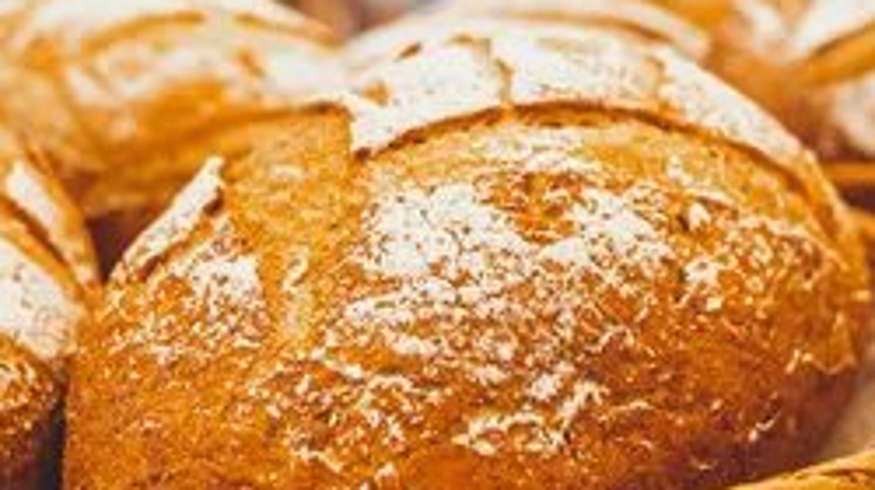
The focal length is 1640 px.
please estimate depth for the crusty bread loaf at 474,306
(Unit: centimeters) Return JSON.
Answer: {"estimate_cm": 46.7}
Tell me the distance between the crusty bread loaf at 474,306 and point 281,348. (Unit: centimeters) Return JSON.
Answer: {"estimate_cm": 5.6}
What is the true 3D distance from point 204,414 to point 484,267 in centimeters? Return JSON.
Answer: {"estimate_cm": 9.0}
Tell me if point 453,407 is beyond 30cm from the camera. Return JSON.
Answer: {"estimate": true}
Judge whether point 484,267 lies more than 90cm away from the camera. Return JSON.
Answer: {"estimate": false}
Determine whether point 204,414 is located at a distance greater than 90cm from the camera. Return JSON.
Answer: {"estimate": false}
